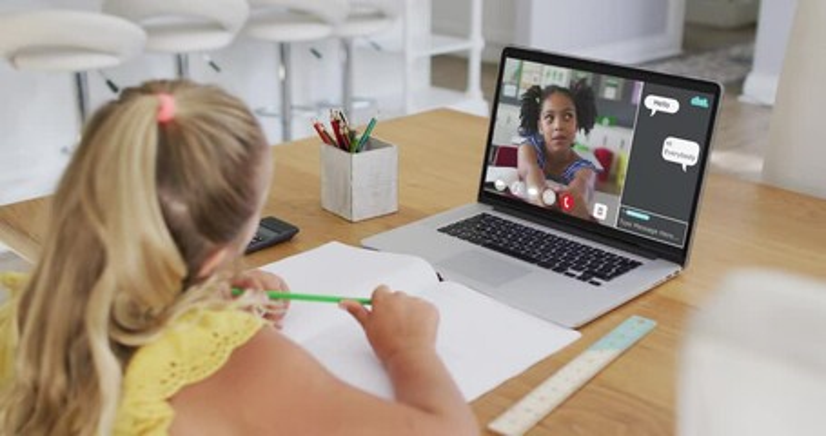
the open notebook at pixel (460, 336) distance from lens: 5.4 ft
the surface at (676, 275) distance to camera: 5.9 ft
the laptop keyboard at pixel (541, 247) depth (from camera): 6.1 ft
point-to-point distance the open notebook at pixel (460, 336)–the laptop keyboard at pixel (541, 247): 0.9 ft
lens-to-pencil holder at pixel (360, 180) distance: 6.4 ft
